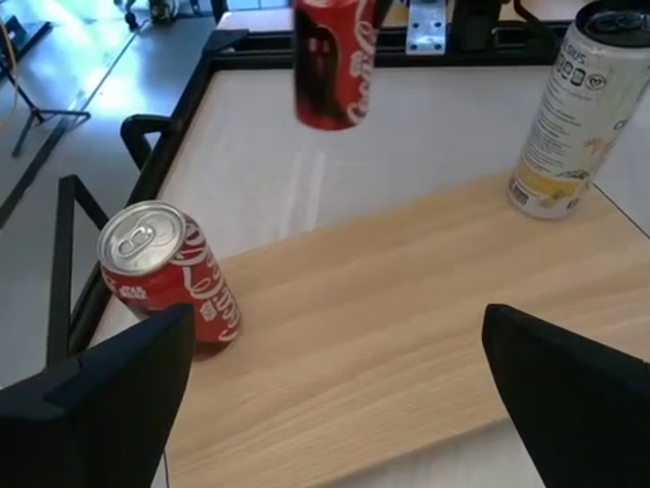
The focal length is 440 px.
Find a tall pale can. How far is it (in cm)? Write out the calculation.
Position in the image: (581, 110)
Opposite edges: (550, 76), (627, 124)
Apparent span = √((627 − 550)² + (124 − 76)²) = 91 px
True span ≈ 5.7 cm
Distance = focal length × true span / apparent span = 440 × 5.7 / 91 = 27.6 cm
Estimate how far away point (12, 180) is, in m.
1.949
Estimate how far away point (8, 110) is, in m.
2.285
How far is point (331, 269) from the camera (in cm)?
36.7
